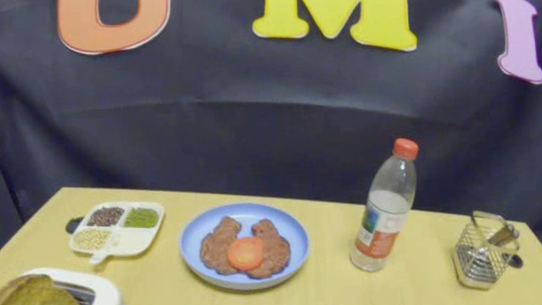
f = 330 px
**Find a blue plate. Give the pixel, then the depth in inches. Answer "n/a" if you can't see it.**
(199, 267), 17 inches

**Depth ordering question: the plastic bottle in front of the spot at pixel (85, 74) relative to the camera? Return a boolean. Answer "n/a" if you can't see it.**
true

**Point to a white compartment tray, then give the depth in inches. Answer "n/a" if you can't see it.**
(118, 229), 20 inches

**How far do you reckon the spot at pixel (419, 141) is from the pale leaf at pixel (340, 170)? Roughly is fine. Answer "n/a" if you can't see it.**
n/a

